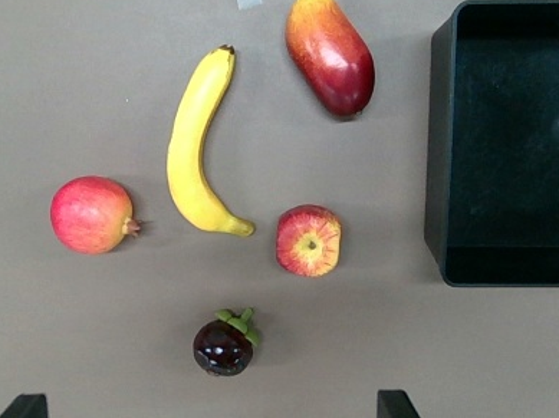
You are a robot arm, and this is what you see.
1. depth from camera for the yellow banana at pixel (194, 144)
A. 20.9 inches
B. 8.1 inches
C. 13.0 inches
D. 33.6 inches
A
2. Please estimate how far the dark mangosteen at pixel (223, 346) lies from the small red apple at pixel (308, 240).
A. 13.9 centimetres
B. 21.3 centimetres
A
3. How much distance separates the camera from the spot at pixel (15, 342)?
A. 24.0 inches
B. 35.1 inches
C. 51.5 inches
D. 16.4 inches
A
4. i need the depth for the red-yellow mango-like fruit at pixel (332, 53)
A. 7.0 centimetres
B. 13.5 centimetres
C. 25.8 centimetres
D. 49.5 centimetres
D
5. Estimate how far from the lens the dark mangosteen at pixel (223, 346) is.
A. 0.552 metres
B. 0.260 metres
A
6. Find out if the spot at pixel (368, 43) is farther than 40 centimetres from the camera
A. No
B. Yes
B
